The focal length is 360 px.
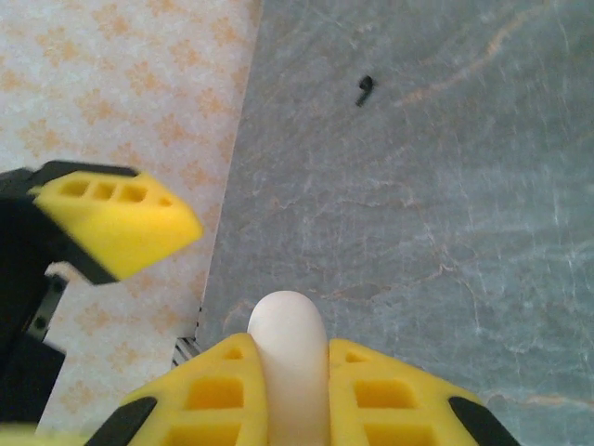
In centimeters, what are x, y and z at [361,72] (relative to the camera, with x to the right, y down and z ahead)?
(6.8, -16.6, 40.6)

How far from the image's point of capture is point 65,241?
0.150 metres

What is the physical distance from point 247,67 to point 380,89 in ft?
1.461

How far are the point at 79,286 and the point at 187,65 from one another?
43.7 cm

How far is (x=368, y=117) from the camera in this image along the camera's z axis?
38.6 cm

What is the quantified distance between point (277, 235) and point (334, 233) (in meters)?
0.114

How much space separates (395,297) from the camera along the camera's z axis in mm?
323

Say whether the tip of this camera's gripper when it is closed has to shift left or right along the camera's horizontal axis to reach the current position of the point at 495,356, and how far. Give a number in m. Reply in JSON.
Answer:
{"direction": "right", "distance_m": 0.134}

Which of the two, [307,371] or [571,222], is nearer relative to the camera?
[307,371]

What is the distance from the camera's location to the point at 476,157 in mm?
282

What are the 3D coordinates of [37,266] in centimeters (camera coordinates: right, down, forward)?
(-11.8, 2.1, 16.1)

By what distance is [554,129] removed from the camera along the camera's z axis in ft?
0.792

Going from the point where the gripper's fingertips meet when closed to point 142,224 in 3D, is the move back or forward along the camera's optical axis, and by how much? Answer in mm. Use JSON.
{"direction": "forward", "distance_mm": 50}

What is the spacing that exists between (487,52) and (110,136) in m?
0.573

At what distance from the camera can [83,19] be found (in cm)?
56.9

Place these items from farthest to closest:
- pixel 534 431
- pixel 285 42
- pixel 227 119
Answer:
pixel 227 119
pixel 285 42
pixel 534 431

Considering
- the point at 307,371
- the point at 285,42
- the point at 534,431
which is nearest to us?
the point at 307,371

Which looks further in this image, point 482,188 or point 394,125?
point 394,125

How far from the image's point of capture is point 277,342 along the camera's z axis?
84 millimetres

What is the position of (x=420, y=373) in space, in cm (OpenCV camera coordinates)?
(2.4, 3.1, 7.2)

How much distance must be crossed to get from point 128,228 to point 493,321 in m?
0.241

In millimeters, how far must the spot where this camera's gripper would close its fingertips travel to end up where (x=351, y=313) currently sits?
279

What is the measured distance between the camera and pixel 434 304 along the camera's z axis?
29.1cm

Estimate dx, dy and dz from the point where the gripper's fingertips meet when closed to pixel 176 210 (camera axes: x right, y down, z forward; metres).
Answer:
(-0.050, -0.039, 0.053)

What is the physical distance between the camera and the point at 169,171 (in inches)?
26.59

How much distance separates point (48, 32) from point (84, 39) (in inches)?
1.85
